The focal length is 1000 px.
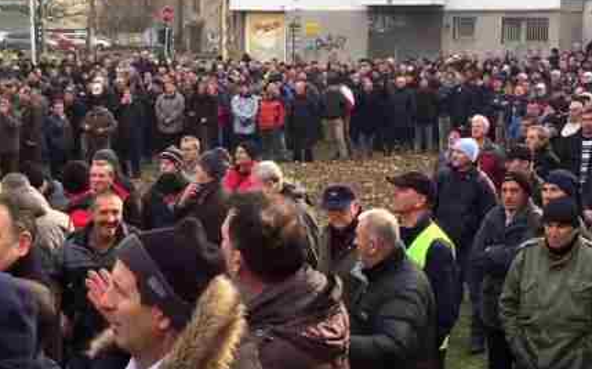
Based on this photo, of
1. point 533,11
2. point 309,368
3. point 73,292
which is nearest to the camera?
point 309,368

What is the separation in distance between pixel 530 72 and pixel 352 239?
19.2 m

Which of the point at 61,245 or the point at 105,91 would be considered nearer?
the point at 61,245

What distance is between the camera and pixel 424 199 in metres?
6.55

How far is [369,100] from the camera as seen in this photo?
21.5 m

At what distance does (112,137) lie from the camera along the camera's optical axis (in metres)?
18.6

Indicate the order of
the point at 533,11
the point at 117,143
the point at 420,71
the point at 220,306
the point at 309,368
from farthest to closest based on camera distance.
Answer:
the point at 533,11
the point at 420,71
the point at 117,143
the point at 309,368
the point at 220,306

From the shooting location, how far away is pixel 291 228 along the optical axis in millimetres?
3690

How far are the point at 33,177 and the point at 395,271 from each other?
13.8ft

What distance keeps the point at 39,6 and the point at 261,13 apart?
39.6ft

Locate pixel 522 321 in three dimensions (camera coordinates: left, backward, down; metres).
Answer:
(-1.33, -5.85, 0.80)

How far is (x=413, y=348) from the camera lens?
5035mm

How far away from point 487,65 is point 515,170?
60.4ft

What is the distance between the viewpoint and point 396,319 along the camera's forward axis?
5.02 meters

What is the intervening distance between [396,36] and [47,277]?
35.3 m

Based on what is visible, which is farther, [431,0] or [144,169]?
[431,0]

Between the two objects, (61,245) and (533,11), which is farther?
(533,11)

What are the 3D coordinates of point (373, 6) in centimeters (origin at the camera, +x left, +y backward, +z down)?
(-304, -3920, -699)

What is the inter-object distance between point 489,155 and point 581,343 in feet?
14.1

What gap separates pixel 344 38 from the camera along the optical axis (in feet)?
132

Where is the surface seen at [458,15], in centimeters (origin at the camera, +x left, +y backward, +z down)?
(-620, -3802, -641)

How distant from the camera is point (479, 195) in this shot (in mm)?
8848

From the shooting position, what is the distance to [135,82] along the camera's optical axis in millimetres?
20642
